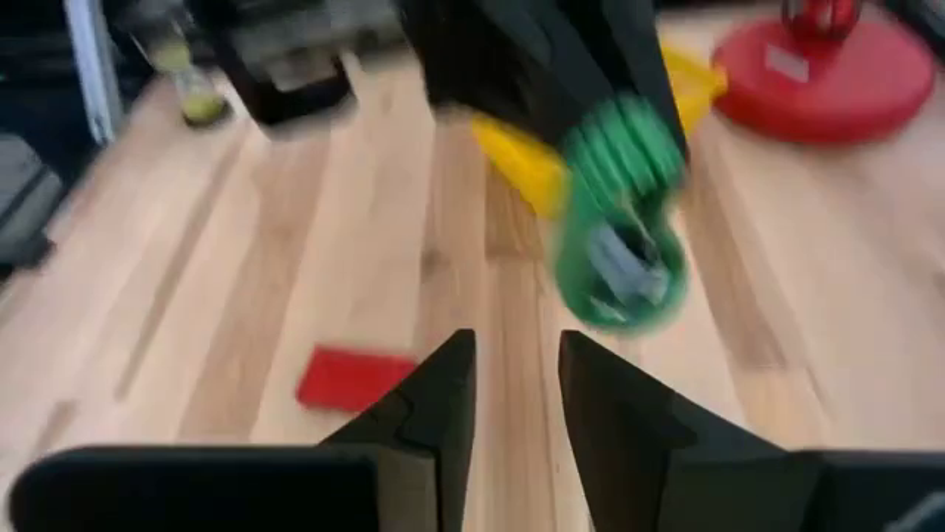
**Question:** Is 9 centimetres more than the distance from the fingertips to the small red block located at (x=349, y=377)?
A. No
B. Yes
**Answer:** A. No

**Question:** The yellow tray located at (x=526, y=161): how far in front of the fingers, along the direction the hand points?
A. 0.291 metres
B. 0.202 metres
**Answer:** B. 0.202 metres

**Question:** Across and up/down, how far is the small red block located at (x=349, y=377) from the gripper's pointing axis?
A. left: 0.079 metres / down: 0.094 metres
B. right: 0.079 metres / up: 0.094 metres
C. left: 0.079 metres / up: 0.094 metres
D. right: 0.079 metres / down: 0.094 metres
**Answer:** A. left: 0.079 metres / down: 0.094 metres

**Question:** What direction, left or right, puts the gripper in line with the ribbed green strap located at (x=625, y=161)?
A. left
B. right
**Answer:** B. right

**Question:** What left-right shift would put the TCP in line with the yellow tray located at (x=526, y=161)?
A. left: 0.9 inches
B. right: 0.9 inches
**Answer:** B. right: 0.9 inches

